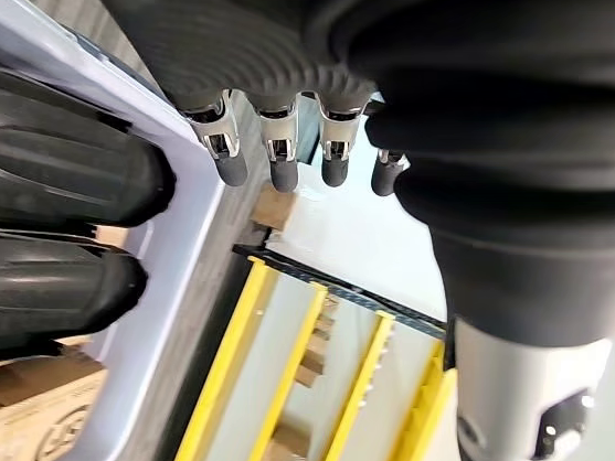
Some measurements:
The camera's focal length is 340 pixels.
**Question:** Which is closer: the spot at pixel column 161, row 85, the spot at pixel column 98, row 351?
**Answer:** the spot at pixel column 161, row 85

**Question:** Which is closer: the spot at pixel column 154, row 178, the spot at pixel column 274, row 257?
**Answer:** the spot at pixel column 154, row 178

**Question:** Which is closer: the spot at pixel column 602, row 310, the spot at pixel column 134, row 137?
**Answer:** the spot at pixel column 602, row 310

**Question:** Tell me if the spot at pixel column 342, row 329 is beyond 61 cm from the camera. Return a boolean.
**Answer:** true

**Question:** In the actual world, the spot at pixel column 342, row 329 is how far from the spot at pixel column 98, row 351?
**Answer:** 114.3 cm

